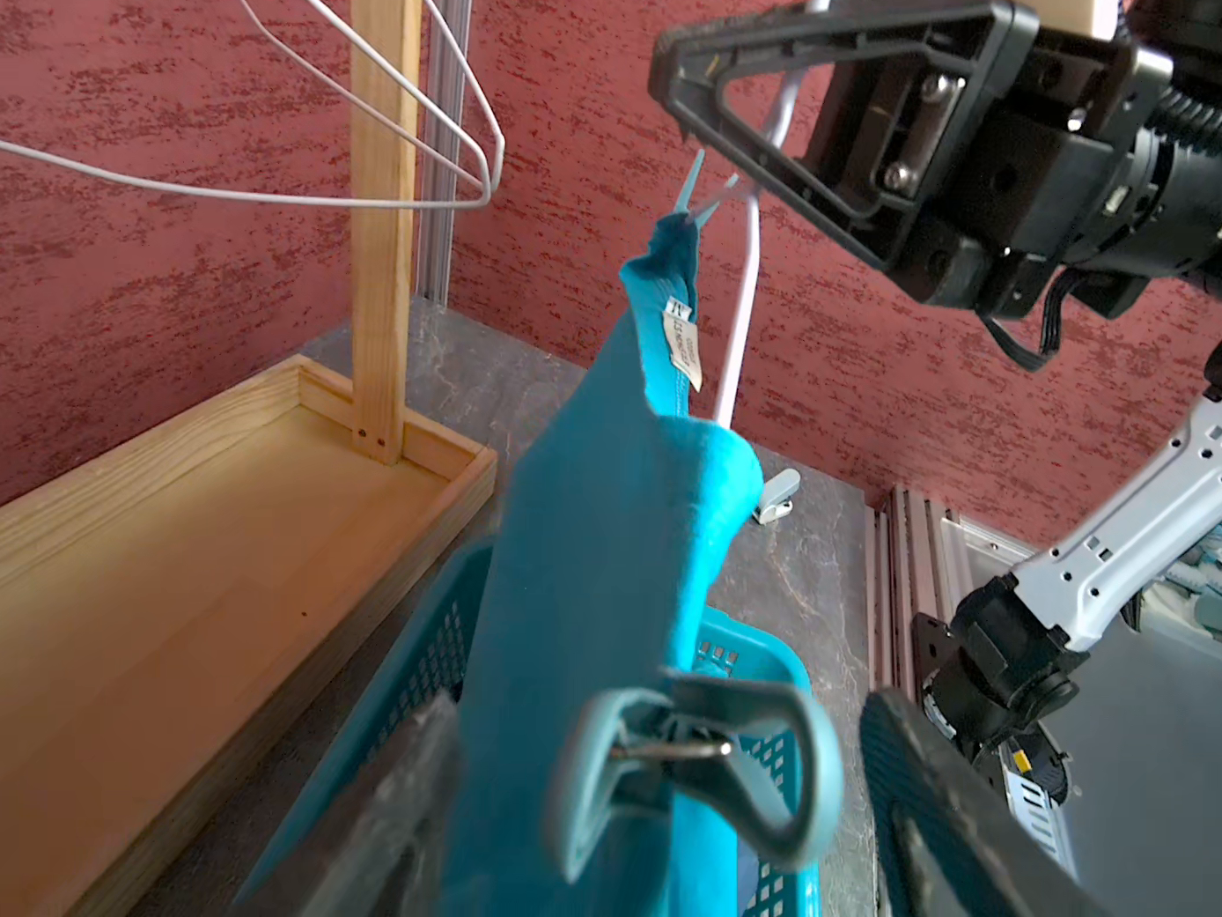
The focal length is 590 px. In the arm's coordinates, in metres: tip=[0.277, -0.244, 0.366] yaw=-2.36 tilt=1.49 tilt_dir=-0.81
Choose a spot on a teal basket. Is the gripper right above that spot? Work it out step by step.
Teal basket: pixel (423, 665)
Where the gripper would land: (661, 720)
Error right in the image ≈ -0.083 m
Error up in the image ≈ 0.174 m
Image right, in the arm's axes = (cos(yaw), sin(yaw)) = (cos(-2.36), sin(-2.36)) = (-0.710, -0.704)
Image up, in the arm's axes = (-sin(yaw), cos(yaw)) = (0.704, -0.710)
Move = error right × image right + error up × image up = -0.083 × (-0.710, -0.704) + 0.174 × (0.704, -0.710) = (0.181, -0.065) m
Target = tip + move = (0.277, -0.244) + (0.181, -0.065) = (0.458, -0.309) m
Length of the move = √(0.181² + (-0.065)²) = 0.192 m
Lined up (within 0.02 m)? 0.192 ≥ 0.02, so no
